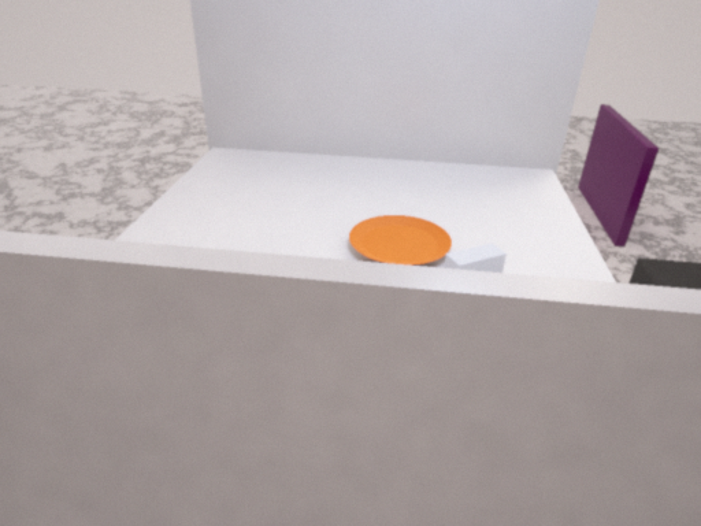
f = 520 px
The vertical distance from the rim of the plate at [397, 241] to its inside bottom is 1.0 centimeters.
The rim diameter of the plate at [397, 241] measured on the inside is 17.6 centimeters.
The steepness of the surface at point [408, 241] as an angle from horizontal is 0°.
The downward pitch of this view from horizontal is 32°.
